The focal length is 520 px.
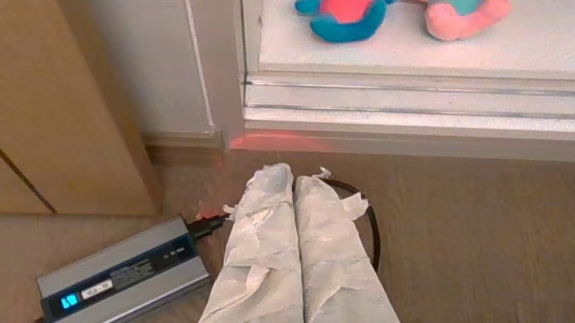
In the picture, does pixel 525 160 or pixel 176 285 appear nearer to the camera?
pixel 176 285

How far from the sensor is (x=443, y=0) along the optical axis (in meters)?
0.824

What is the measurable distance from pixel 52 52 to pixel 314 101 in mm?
443

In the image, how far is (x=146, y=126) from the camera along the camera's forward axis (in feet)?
2.542

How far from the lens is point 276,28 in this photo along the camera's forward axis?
0.878m

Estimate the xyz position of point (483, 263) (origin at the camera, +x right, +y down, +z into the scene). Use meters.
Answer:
(0.284, 0.150, 0.778)

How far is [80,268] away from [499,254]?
23.87 inches

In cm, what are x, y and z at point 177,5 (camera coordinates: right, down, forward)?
(-12.3, -17.2, 58.1)

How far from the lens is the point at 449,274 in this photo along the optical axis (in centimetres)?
76.7

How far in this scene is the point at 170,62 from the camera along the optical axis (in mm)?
657

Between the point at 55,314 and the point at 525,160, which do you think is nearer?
the point at 55,314

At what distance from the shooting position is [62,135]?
57.3cm

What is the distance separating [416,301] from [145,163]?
0.427 metres

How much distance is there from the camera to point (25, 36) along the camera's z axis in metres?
0.437

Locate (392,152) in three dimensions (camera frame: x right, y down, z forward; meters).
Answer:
(0.165, -0.014, 0.861)

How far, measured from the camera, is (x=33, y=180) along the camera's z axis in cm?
66.5

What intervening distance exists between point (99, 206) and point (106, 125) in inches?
8.90

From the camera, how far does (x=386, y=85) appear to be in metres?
0.841

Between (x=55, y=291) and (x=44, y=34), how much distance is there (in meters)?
0.387

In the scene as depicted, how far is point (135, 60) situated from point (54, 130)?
0.470 ft

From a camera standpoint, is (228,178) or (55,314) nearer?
(55,314)
